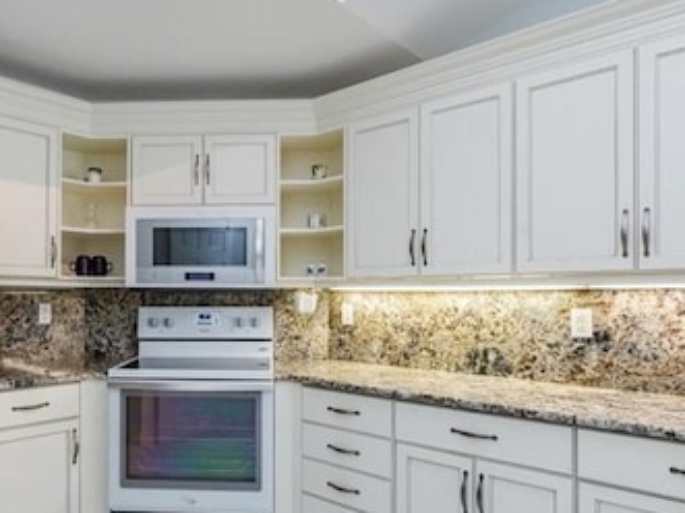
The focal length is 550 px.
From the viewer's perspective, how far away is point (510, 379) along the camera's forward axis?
259cm

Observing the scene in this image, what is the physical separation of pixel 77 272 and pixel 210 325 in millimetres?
793

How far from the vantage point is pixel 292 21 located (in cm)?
246

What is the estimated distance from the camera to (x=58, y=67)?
2700mm

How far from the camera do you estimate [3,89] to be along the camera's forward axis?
2458mm

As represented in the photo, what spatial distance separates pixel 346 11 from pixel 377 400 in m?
1.61

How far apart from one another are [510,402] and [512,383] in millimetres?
462

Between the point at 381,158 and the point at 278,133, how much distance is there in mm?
585

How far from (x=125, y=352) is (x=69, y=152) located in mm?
1215

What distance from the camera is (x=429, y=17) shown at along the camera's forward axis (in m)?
2.65

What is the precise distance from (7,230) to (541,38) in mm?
2418

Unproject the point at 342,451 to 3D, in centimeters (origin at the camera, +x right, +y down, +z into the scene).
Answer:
(-1, 87, 241)

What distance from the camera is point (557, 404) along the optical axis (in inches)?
79.6

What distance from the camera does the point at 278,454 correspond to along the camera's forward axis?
2543 millimetres

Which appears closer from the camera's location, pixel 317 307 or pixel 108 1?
pixel 108 1

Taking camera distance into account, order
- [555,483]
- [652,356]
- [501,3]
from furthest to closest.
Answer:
[501,3] > [652,356] > [555,483]

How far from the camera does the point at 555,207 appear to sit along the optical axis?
7.55 feet

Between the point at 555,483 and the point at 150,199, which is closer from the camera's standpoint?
the point at 555,483

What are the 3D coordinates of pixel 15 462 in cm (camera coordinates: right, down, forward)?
(-145, 91, 215)

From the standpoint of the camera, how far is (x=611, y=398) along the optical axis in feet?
7.16

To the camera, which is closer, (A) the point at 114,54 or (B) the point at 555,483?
(B) the point at 555,483

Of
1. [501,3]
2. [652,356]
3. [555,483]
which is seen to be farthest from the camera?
[501,3]

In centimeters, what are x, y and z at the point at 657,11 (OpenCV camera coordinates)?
(100, -79, 214)
